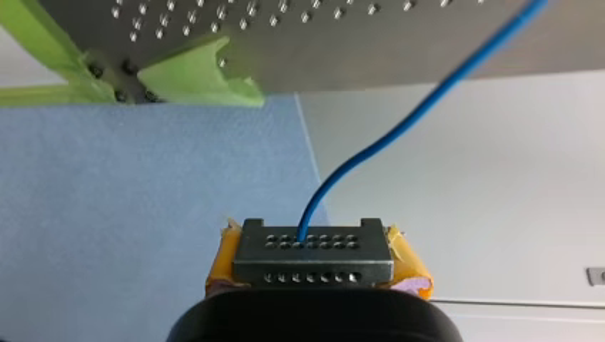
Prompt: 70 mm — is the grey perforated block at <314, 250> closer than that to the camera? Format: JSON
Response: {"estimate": false}

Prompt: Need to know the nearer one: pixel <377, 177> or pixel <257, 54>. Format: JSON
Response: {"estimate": "pixel <257, 54>"}

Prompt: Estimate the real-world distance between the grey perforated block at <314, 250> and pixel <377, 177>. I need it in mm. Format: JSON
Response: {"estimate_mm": 342}

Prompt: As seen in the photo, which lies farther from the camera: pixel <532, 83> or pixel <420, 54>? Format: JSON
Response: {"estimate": "pixel <532, 83>"}

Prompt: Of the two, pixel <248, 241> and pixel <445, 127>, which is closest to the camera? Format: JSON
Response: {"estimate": "pixel <248, 241>"}

